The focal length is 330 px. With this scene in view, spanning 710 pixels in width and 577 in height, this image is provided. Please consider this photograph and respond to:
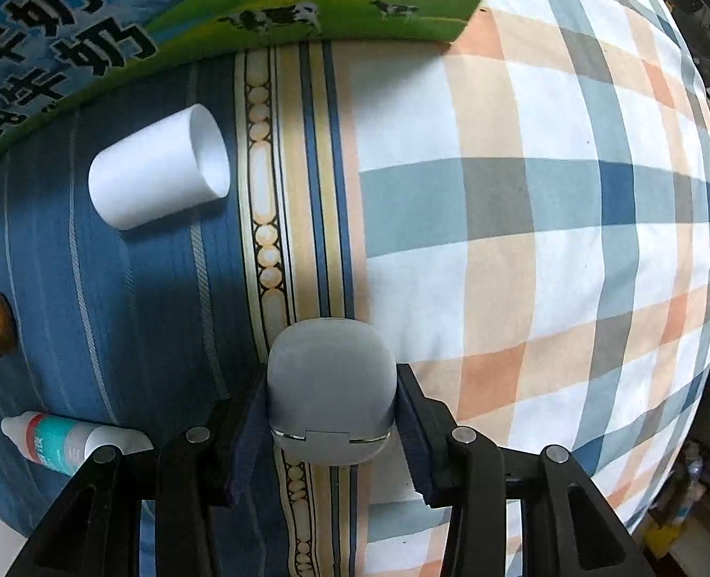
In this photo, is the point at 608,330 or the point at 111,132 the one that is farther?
the point at 608,330

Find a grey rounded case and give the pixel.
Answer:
[330,395]

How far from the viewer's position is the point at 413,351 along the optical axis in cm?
12.0

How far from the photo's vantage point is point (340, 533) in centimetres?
13.9

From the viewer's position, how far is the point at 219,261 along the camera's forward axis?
0.361 ft

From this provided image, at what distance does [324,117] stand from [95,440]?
0.172 m

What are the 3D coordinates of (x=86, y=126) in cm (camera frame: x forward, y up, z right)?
(9.4, 7.3, -11.8)

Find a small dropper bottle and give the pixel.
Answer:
(63,440)

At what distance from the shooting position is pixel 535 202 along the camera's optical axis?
4.39 inches

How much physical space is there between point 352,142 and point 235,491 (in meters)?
0.111

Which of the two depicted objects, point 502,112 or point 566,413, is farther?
point 566,413

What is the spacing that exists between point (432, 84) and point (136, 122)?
118 mm

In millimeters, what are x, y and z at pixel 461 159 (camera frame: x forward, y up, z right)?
(107, 47, 39)

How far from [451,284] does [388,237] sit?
29 mm

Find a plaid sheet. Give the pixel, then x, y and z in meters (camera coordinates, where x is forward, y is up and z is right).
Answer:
(543, 194), at (0.111, 0.037, 0.076)

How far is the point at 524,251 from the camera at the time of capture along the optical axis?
0.115 m

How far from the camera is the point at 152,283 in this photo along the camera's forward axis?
10.9cm

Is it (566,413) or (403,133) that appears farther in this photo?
(566,413)

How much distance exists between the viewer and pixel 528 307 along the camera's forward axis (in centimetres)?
11.9

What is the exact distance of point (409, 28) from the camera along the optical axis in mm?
86
